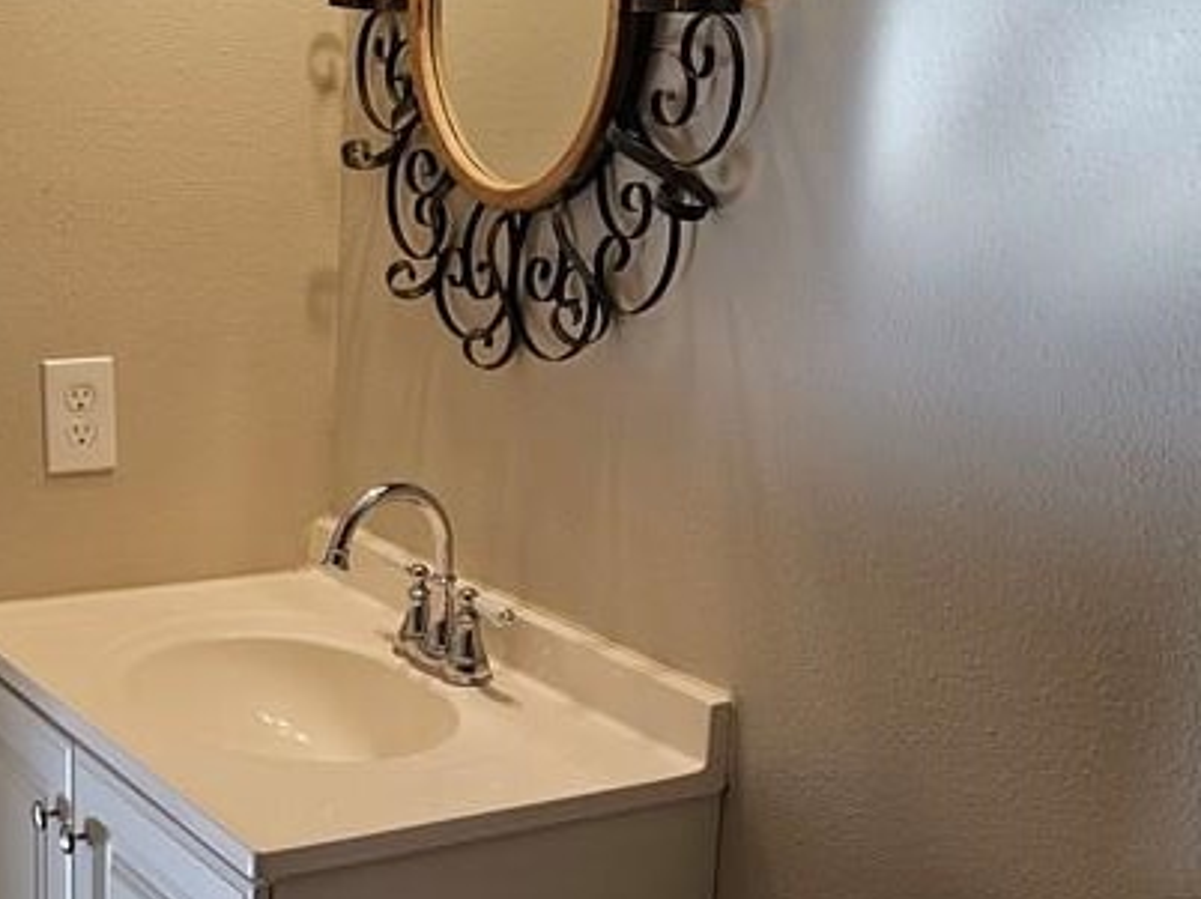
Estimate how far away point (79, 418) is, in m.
2.141
